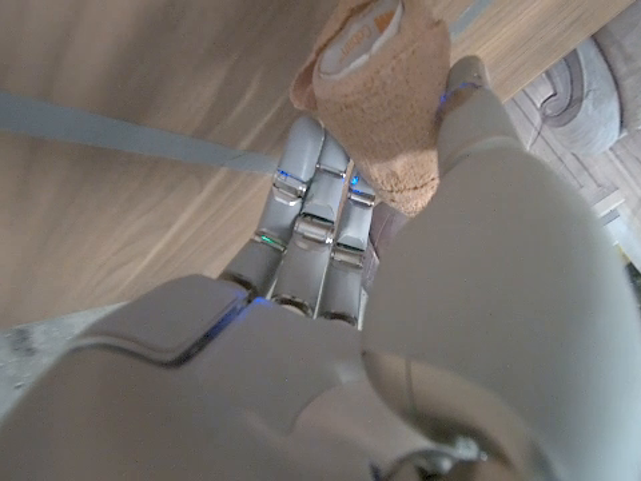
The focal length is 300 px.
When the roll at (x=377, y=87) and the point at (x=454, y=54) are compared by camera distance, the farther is the point at (x=454, y=54).
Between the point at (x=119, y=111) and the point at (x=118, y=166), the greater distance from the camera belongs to the point at (x=118, y=166).
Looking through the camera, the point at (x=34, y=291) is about twenty-five centimetres away.
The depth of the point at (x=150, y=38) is thirteen centimetres.
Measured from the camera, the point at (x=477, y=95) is nine centimetres away.
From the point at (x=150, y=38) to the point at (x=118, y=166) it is eight centimetres.
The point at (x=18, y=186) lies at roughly seventeen centimetres from the camera.
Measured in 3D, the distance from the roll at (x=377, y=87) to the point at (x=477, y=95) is three centimetres.
